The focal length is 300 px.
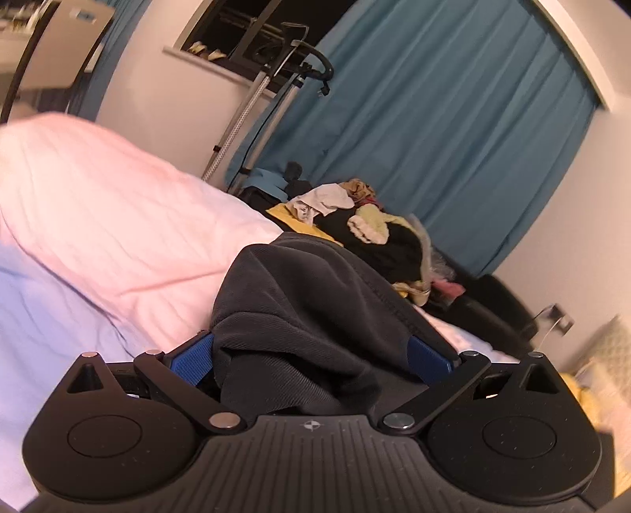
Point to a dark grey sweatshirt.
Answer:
[316,300]

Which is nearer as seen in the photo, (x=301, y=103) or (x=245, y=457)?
(x=245, y=457)

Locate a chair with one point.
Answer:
[51, 51]

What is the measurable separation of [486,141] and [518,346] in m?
1.108

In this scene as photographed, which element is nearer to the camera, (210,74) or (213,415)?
(213,415)

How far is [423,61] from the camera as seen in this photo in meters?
1.172

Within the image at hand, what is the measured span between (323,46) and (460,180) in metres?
1.018

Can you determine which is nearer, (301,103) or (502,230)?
(301,103)

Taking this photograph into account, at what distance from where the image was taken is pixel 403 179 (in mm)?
1496

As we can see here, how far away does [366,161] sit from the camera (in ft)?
4.760

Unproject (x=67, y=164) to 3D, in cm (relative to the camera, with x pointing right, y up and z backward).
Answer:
(-33.8, 13.7, -28.7)

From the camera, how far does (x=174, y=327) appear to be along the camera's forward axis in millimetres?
251

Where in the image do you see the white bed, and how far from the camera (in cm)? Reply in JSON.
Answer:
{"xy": [99, 221], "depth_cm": 27.5}

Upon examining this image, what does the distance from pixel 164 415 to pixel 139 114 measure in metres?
1.747

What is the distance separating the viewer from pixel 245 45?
49.52 inches

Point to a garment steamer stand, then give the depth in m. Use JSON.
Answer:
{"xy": [269, 129], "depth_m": 1.062}

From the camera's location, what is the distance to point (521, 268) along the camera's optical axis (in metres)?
1.545

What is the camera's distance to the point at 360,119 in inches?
52.24

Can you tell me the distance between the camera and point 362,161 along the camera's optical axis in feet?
4.758

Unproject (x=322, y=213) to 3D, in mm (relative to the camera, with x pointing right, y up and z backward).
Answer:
(45, 197, -1155)

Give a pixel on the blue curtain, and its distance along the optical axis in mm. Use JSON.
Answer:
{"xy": [454, 118], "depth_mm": 1324}

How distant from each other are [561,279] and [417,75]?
137.3 centimetres
